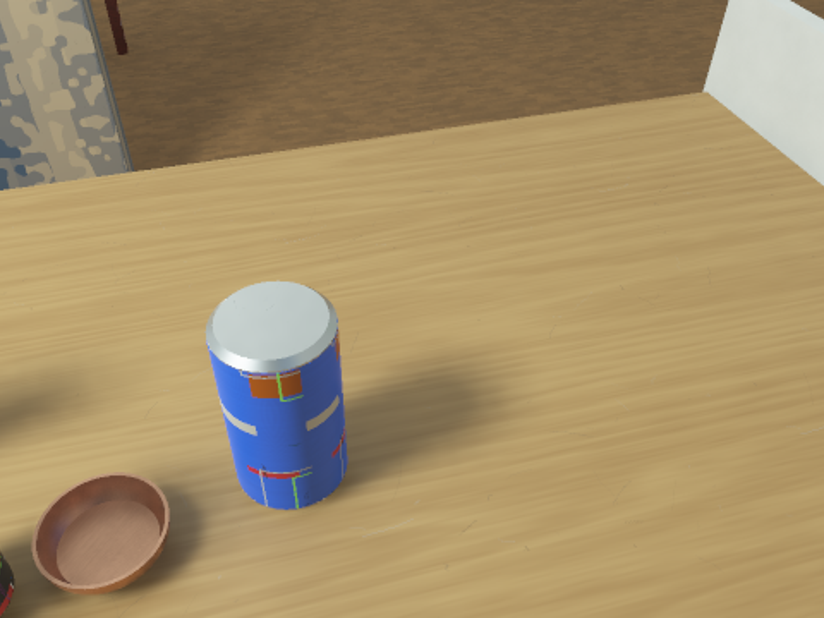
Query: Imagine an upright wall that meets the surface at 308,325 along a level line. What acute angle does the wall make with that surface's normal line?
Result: 0 deg
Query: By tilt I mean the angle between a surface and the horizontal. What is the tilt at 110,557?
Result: 0 deg
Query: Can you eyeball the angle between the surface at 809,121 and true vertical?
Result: 0 deg
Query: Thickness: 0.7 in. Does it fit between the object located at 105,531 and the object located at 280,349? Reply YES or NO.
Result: YES
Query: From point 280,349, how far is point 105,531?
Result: 6.3 in
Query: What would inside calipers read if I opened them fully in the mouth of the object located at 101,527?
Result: 2.6 in
